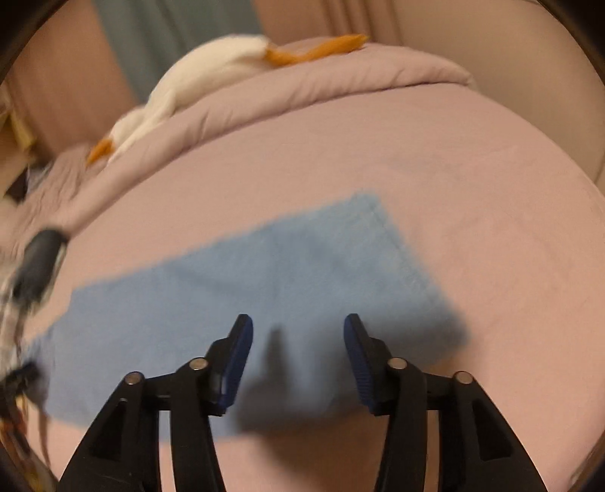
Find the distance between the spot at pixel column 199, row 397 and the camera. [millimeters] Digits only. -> 60
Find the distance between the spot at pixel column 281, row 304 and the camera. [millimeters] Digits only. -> 155
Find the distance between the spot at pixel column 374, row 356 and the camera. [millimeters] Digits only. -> 82
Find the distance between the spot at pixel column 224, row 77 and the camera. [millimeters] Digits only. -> 432
